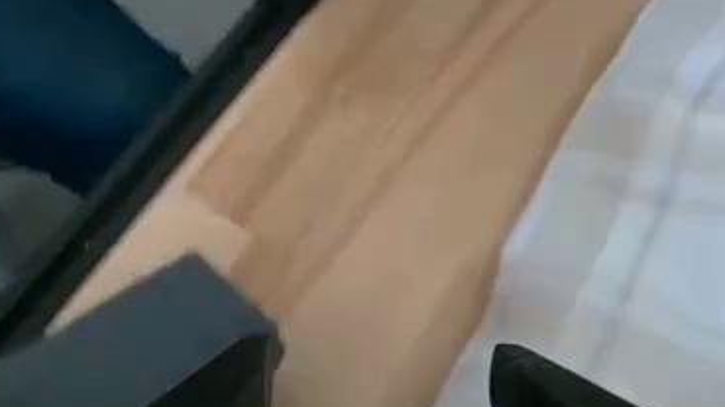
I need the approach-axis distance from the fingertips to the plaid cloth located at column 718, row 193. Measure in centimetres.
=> 8.8 centimetres
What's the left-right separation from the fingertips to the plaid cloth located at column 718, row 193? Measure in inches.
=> right by 4.2 inches
